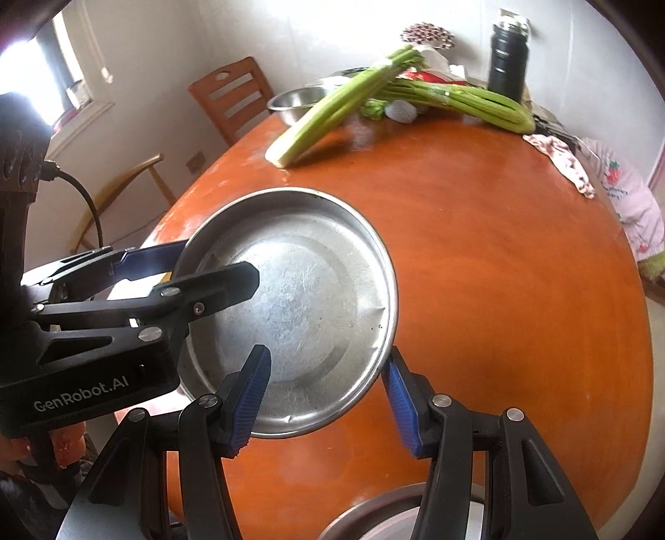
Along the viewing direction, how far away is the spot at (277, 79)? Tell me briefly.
94.1 cm.
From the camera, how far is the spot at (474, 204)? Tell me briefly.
Roughly 28.7 cm from the viewpoint.
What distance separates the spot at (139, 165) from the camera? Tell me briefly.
67.8 cm or so.
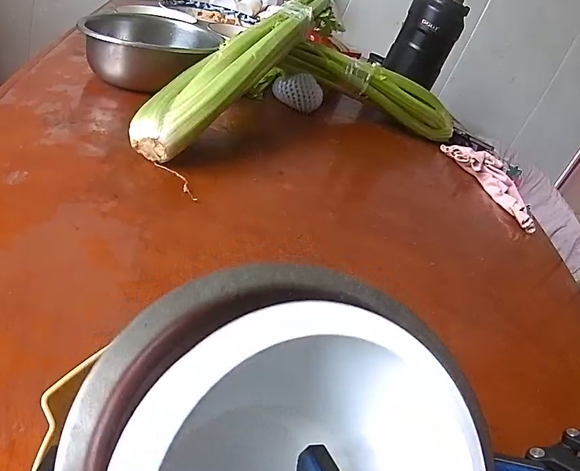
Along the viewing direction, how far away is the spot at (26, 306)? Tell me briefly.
18.3 cm.
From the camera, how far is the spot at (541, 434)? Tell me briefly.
Roughly 28.1 cm from the viewpoint.
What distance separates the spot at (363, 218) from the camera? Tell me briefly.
38.1 cm or so.
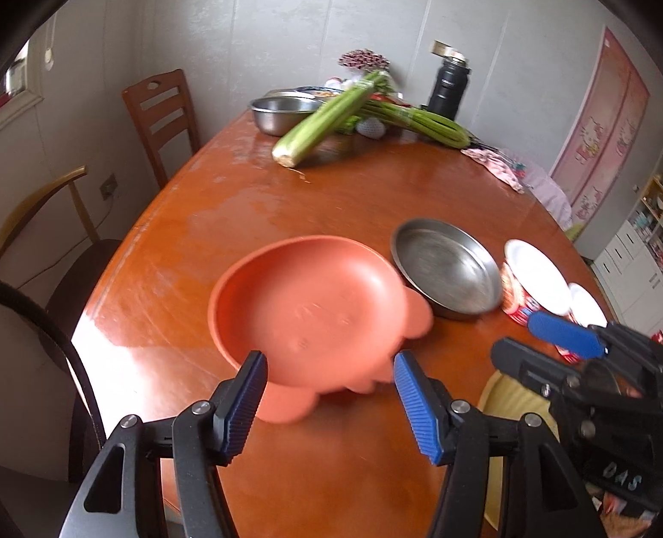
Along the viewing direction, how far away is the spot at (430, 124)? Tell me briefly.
55.8 cm.
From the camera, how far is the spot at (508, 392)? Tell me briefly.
Roughly 17.4 cm from the viewpoint.
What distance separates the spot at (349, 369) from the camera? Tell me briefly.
17.4 cm or so.
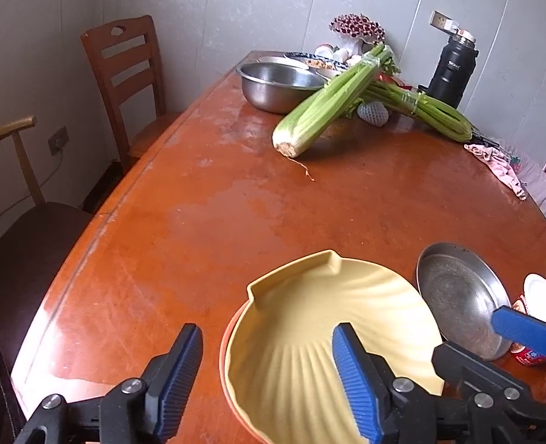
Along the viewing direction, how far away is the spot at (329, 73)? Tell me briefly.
59.2 cm.
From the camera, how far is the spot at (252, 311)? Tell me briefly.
Roughly 17.2 cm from the viewpoint.
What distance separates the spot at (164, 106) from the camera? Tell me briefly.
115.7 cm or so.
